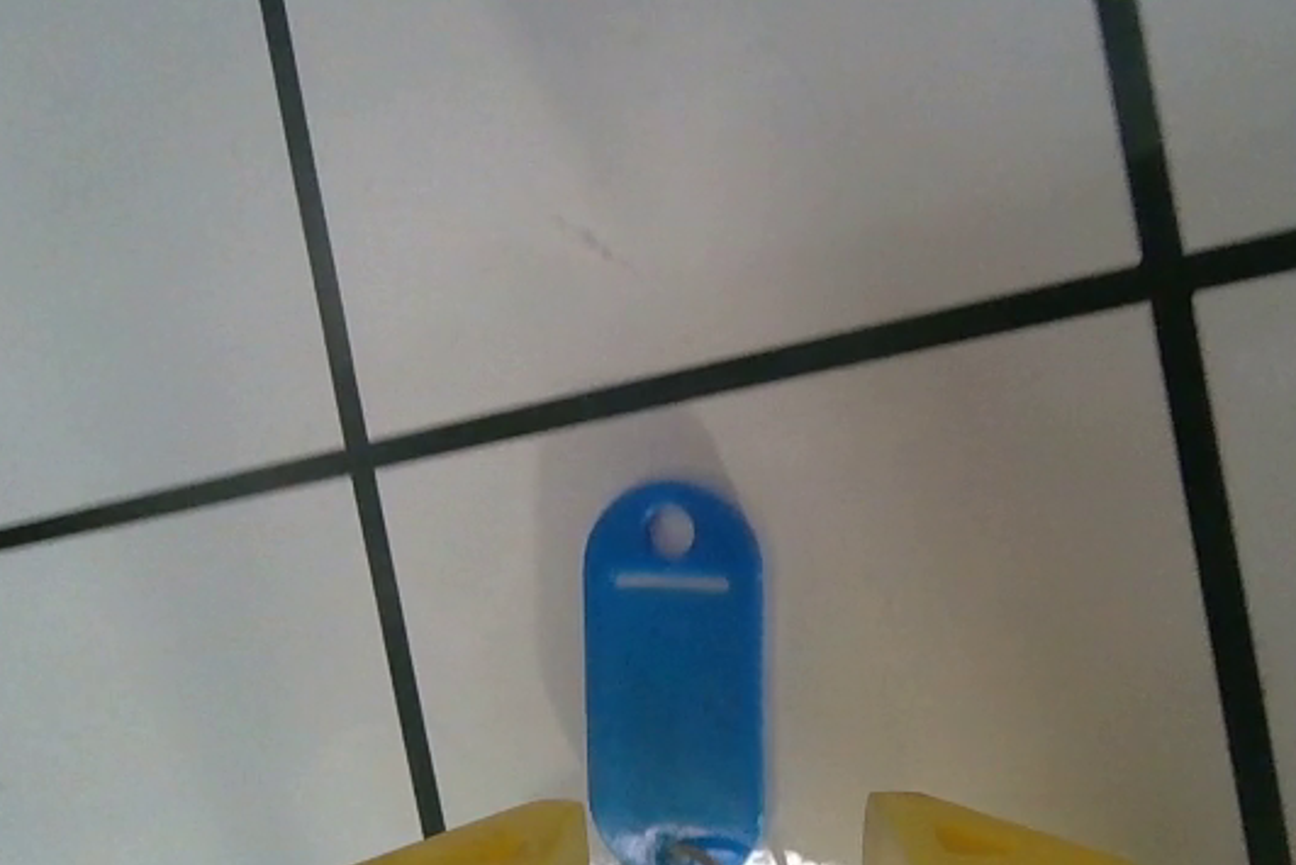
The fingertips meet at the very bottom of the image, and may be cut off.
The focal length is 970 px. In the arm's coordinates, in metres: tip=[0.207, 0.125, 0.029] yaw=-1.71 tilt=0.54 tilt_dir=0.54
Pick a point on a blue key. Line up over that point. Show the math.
Blue key: pixel (676, 671)
Going straight down, the gripper lands at: (780, 780)
Offset right in the picture ~ -0.012 m
Offset up in the picture ~ 0.012 m
Picture right, in the arm's axes = (cos(yaw), sin(yaw)) = (cos(-1.71), sin(-1.71)) = (-0.139, -0.990)
Picture up, in the arm's axes = (-sin(yaw), cos(yaw)) = (0.990, -0.139)
Move = offset right * picture right + offset up * picture up = -0.012 * (-0.139, -0.990) + 0.012 * (0.990, -0.139) = (0.014, 0.010) m
Target = tip + move = (0.207, 0.125) + (0.014, 0.010) = (0.221, 0.135) m
Distance to move = sqrt(0.014**2 + 0.010**2) = 0.017 m
Lined up before the move (within 0.02 m)? 0.017 < 0.02, so yes
